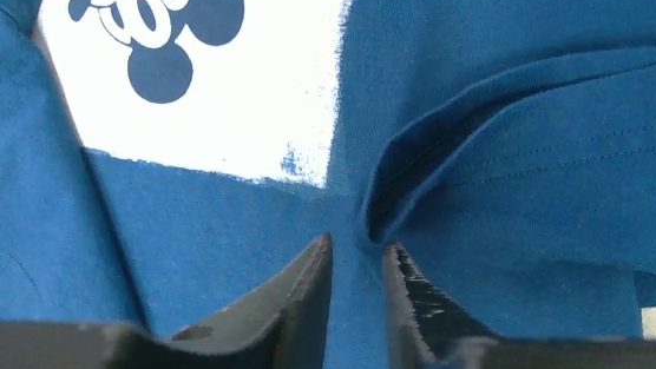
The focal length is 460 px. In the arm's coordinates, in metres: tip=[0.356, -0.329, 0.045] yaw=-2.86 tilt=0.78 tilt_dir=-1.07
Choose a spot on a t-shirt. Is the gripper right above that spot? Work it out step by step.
T-shirt: at (507, 92)
Going straight down, the gripper lands at: (370, 238)
Gap right in the image ≈ 0.045 m
Gap up in the image ≈ 0.051 m
Image right, in the arm's axes = (cos(yaw), sin(yaw)) = (cos(-2.86), sin(-2.86)) = (-0.961, -0.278)
Image up, in the arm's axes = (-sin(yaw), cos(yaw)) = (0.278, -0.961)
Move = gap right · image right + gap up · image up = 0.045 · (-0.961, -0.278) + 0.051 · (0.278, -0.961) = (-0.029, -0.062) m
New position = tip + move = (0.356, -0.329) + (-0.029, -0.062) = (0.327, -0.391) m
Distance to move = √((-0.029)² + (-0.062)²) = 0.068 m
Lined up (within 0.02 m)? 0.068 ≥ 0.02, so no
